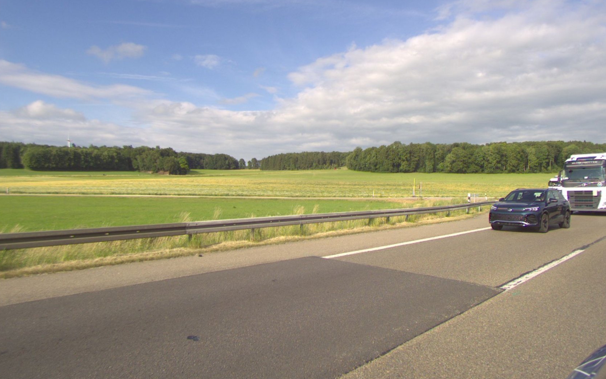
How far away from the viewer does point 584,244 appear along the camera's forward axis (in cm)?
1017

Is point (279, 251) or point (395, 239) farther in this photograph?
point (395, 239)

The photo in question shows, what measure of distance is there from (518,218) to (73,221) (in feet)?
107

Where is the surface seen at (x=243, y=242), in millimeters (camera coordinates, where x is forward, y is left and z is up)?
(10070, 1684, -1431)

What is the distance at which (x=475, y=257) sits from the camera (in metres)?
8.14

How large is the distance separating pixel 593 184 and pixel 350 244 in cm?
2059

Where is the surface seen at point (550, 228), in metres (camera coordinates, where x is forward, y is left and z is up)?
(13.97, -9.53, -1.46)

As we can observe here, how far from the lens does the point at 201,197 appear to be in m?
66.7

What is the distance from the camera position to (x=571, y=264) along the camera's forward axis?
23.8 ft

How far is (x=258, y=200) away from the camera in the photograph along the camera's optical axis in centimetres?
6215

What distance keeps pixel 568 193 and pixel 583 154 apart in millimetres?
2845

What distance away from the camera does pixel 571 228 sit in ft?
47.0

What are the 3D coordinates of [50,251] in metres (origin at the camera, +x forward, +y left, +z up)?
(10.74, 7.64, -1.80)

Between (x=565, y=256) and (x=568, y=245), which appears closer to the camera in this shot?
(x=565, y=256)

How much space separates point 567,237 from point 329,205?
39684 millimetres

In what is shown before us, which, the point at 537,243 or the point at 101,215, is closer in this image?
the point at 537,243

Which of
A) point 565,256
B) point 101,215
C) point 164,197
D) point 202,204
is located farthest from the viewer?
point 164,197

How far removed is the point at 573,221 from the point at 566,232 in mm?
5839

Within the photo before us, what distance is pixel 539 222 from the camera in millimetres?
13128

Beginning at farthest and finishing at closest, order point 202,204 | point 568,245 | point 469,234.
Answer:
point 202,204 > point 469,234 > point 568,245

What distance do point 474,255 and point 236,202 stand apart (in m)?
50.8

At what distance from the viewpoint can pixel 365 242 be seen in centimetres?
1069

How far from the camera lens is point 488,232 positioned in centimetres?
1305
